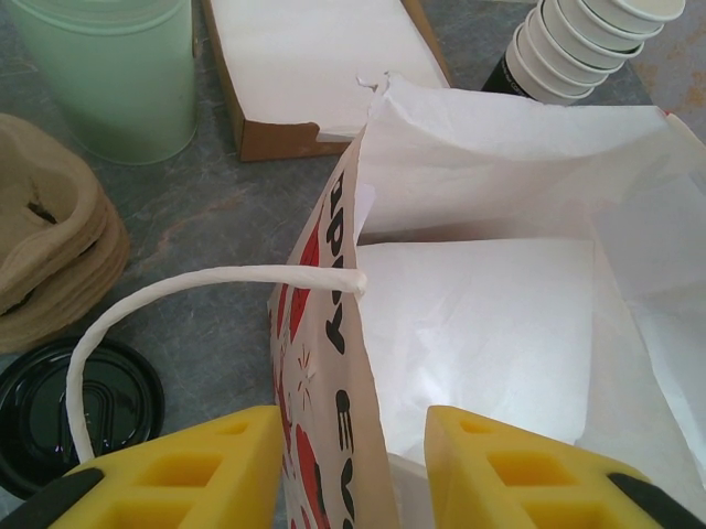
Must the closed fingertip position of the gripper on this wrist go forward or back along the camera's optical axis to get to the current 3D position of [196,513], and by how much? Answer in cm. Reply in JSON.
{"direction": "back", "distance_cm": 3.9}

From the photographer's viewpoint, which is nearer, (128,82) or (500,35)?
(128,82)

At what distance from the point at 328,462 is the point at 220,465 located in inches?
1.77

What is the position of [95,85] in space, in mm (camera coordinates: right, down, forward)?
(-161, -115, 275)

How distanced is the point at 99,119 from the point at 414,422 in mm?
293

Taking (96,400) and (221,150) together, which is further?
(221,150)

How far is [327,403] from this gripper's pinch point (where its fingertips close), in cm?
1.1

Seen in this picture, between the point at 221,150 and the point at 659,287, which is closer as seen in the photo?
the point at 659,287

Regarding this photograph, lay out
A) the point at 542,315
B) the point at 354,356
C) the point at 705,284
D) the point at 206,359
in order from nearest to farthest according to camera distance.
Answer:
the point at 354,356 < the point at 705,284 < the point at 542,315 < the point at 206,359

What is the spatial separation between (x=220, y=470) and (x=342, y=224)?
55mm

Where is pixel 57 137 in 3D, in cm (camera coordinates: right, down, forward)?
(-23.5, -10.4, 34.9)

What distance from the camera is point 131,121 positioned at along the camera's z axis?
31.3 centimetres

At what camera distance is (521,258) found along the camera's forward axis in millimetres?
222

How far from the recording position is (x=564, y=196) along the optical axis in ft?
0.61

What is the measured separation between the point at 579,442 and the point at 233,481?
0.20 metres

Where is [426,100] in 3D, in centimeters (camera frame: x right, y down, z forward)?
(2.4, -5.0, 13.0)

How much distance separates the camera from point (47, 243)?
21.0cm

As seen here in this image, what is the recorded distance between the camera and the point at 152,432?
10.12 inches

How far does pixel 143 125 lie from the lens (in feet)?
1.05

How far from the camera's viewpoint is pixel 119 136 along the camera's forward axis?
32.4cm

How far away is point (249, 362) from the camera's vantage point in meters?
0.33

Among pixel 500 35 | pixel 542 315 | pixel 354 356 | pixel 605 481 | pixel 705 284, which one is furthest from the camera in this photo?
pixel 500 35

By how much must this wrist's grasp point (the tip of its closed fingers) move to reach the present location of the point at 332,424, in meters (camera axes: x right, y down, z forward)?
(-0.005, 0.002, 0.006)

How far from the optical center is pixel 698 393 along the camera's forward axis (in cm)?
15.8

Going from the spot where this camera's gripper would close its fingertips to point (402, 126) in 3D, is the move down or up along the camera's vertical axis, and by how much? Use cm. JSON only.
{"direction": "up", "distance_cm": 7.7}

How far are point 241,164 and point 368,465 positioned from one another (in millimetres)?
345

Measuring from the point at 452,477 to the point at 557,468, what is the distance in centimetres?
1.7
